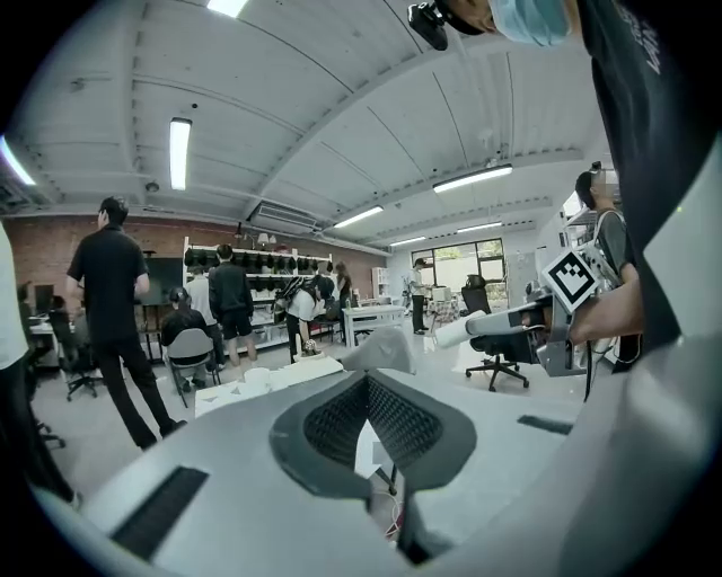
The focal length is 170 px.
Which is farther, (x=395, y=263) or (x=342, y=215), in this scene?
(x=395, y=263)

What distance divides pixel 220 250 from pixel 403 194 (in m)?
3.165

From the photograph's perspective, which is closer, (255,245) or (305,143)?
(305,143)

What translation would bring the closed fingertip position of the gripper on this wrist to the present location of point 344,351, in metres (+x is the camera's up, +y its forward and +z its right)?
(-1.086, 2.810, -0.339)

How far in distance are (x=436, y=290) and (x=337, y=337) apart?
7.849 ft

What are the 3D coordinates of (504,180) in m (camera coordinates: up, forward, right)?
(2.042, 2.390, 2.708)

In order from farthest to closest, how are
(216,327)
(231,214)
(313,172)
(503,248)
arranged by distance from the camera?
(503,248)
(231,214)
(313,172)
(216,327)

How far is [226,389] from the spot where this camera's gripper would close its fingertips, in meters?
0.859

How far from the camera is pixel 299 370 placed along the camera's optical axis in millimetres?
665

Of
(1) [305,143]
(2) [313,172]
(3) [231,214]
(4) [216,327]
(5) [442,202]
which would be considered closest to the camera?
(1) [305,143]

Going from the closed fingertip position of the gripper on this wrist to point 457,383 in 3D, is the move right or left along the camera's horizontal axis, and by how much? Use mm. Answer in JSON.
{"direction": "right", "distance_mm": 1013}

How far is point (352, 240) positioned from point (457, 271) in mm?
3600

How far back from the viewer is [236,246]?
107.03 inches

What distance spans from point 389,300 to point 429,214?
276.0cm

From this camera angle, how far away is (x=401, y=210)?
3899 millimetres

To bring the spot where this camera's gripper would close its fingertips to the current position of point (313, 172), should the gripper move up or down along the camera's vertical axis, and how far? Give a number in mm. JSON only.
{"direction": "up", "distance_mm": 1862}

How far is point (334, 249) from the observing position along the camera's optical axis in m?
5.074

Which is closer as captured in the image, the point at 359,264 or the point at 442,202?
the point at 442,202

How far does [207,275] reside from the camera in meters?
2.108

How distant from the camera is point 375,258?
6.492m

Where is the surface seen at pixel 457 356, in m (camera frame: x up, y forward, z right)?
(-1.037, 2.253, 1.400)

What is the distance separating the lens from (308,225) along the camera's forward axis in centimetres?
369.0

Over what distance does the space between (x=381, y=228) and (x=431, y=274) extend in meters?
2.189

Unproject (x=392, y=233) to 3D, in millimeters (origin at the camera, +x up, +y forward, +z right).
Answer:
(1683, 5190, 903)

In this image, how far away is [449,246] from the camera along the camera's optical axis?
510.6 cm

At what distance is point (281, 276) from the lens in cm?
318.0

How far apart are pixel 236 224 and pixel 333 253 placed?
271.8 cm
